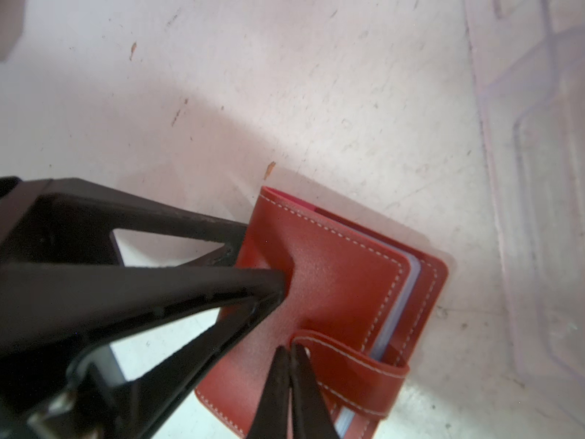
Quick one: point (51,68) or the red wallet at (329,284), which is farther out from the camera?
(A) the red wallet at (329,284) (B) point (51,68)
B
